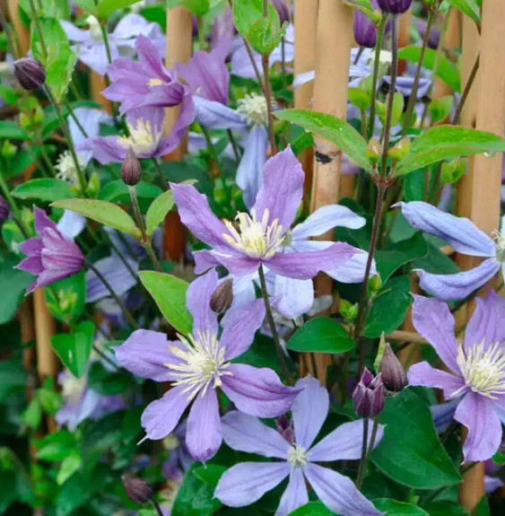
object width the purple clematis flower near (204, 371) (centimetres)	9.1
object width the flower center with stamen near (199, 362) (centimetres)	3.1
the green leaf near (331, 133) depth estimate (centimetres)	50.1
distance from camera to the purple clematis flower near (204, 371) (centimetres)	56.4
